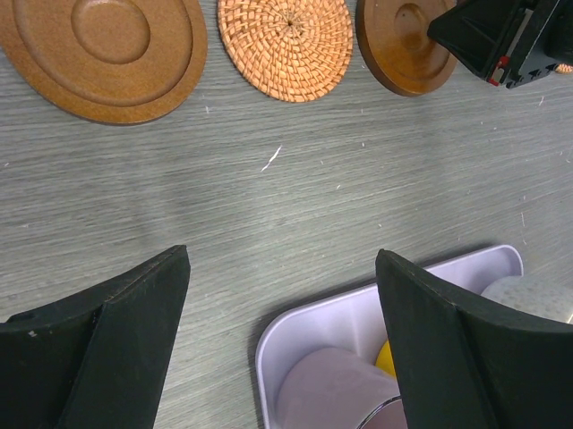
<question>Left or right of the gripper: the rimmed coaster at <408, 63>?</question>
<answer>Hmm, right.</answer>
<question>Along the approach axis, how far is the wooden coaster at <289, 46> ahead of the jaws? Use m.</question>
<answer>That'd be 0.171m.</answer>
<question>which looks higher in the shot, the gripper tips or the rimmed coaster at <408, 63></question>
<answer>The rimmed coaster at <408, 63> is higher in the shot.</answer>
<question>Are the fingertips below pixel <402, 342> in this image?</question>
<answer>No.</answer>
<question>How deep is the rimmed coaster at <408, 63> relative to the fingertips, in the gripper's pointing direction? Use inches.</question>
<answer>Something like 8.1in.</answer>
